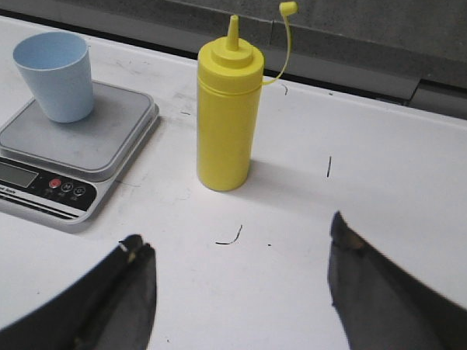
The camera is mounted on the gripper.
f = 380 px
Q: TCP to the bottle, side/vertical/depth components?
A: Left 6 millimeters; up 13 millimeters; forward 237 millimeters.
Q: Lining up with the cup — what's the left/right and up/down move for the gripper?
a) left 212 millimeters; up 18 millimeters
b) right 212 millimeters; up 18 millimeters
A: a
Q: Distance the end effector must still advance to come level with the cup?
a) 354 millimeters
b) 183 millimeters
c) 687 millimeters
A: a
